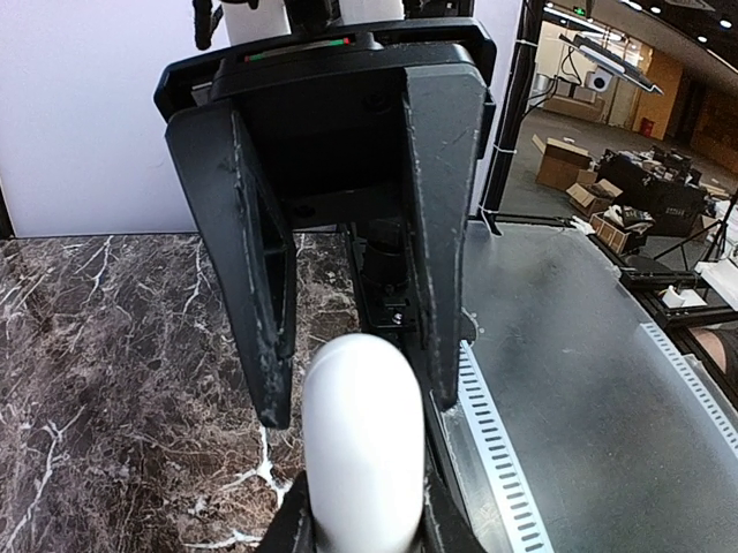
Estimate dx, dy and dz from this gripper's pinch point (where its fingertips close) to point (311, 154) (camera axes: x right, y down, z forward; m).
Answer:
(-0.017, -0.092, 0.027)

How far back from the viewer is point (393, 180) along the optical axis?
0.438ft

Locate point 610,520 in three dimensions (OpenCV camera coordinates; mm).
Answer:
(242, 234, 278)

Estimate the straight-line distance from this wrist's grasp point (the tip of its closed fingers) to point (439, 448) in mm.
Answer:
288

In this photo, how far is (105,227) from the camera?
66.2 cm

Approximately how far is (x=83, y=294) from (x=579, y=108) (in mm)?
6094

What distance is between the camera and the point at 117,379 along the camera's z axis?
0.365 meters

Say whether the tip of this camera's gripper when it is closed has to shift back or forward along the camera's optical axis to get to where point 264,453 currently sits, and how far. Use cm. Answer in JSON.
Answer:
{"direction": "forward", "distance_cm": 23.7}

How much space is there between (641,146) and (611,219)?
3.100 metres

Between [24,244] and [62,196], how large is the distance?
12.4cm

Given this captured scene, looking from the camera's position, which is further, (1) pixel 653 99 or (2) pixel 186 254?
(1) pixel 653 99

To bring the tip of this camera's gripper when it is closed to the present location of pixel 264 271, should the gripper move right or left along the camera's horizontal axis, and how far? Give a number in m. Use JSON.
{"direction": "left", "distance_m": 0.026}

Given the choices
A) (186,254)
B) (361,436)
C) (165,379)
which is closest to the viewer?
(361,436)

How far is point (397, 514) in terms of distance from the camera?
66mm

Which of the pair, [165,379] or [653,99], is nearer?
[165,379]

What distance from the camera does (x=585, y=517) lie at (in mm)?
283

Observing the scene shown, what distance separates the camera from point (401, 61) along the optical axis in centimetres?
9.1

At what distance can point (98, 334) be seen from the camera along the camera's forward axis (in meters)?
0.413

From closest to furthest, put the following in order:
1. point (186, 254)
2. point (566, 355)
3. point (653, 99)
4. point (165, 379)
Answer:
point (165, 379)
point (566, 355)
point (186, 254)
point (653, 99)

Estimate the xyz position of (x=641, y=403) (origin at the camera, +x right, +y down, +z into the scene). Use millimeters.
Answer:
(361, 161, 399)

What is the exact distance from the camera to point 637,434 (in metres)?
0.360

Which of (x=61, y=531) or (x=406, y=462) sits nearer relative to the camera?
(x=406, y=462)

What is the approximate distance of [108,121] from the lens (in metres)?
0.553

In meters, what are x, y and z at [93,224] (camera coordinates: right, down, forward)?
(-0.523, -0.106, 0.654)

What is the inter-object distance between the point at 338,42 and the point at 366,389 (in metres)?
0.092

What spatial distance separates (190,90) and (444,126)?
0.079 m
